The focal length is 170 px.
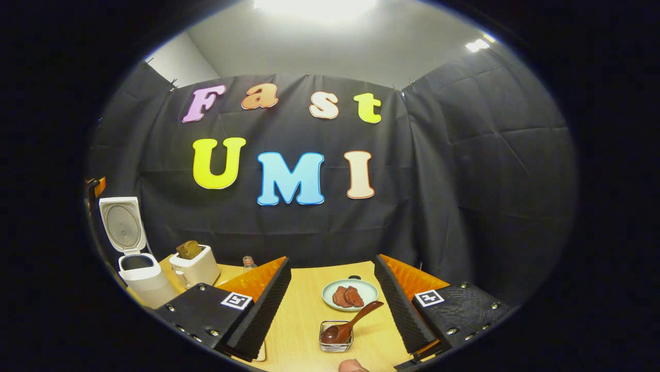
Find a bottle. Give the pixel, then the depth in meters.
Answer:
(248, 262), 0.393 meters

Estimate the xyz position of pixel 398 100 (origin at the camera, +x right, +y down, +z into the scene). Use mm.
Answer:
(528, -787, 1041)

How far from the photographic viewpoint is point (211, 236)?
692 mm

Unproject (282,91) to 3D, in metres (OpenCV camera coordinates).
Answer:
(-0.308, -0.700, 0.837)

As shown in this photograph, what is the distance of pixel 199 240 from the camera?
0.662 meters

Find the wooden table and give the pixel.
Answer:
(304, 315)

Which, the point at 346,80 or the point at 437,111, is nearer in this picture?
the point at 437,111

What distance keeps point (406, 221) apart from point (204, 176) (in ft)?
3.798

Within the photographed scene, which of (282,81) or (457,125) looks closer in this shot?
(457,125)

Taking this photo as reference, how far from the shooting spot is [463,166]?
2.131ft

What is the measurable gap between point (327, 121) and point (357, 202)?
0.558 m

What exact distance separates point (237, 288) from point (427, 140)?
1.111 m

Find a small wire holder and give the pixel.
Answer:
(335, 342)

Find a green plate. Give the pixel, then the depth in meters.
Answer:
[330,294], 0.471 meters

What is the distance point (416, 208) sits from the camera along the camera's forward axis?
0.828 meters

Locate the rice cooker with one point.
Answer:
[138, 273]

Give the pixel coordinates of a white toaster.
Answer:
(195, 266)

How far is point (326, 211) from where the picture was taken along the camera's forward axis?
0.862m

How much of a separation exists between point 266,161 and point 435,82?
1291 millimetres

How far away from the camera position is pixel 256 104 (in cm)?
78.6

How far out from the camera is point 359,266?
0.696 m

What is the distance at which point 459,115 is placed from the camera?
0.642 meters

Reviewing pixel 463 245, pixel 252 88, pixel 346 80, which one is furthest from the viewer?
pixel 346 80
